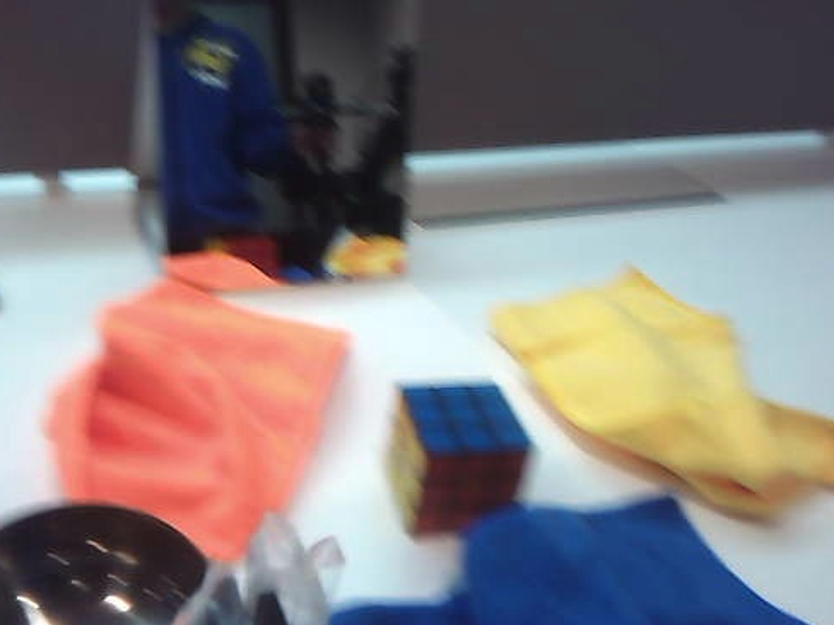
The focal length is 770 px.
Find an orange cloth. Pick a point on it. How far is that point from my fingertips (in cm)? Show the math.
Where the fingertips would meet: at (242, 613), depth ≈ 9.5 cm
Orange cloth: at (188, 427), depth ≈ 42.9 cm
Forward = object depth - fingertip depth = 42.9 - 9.5 = 33.4 cm
Right of the fingertips ≈ -6.3 cm
Down from the fingertips ≈ 3.1 cm
Total distance = √(forward² + right² + down²) = √(33.4² + (-6.3)² + 3.1²) = 34.1 cm
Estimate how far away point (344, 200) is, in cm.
60.7
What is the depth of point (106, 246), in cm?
64.2
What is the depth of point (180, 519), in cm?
38.2
